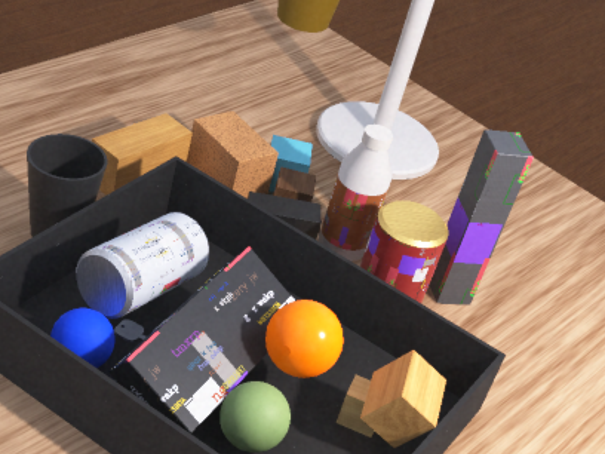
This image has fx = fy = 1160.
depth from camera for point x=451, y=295 About 1.24 m
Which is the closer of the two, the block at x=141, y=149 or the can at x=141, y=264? The can
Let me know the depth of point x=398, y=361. About 1.03 m
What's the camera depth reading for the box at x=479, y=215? About 1.18 m
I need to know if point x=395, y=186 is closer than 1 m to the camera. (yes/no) No
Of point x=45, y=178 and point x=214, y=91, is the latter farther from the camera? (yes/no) Yes
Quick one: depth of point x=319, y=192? About 1.36 m
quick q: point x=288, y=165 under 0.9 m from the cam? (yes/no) No
